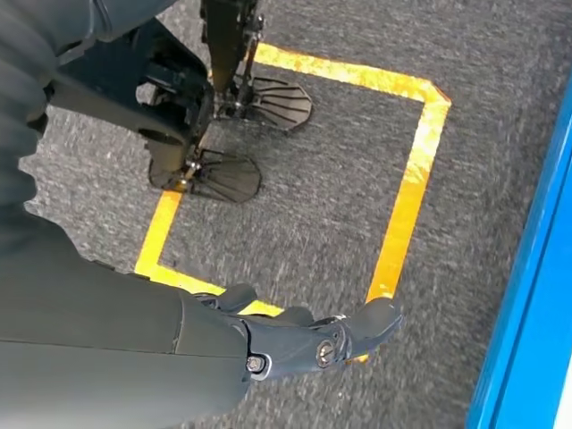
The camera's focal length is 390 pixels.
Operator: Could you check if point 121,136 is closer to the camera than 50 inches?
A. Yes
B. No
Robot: A.
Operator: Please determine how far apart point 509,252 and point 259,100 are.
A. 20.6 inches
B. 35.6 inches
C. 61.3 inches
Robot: A.
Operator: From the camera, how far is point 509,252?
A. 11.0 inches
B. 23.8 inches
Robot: B.
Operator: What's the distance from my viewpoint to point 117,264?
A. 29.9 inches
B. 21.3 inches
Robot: A.
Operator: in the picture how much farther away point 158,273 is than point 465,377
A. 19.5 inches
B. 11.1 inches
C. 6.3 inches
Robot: C.
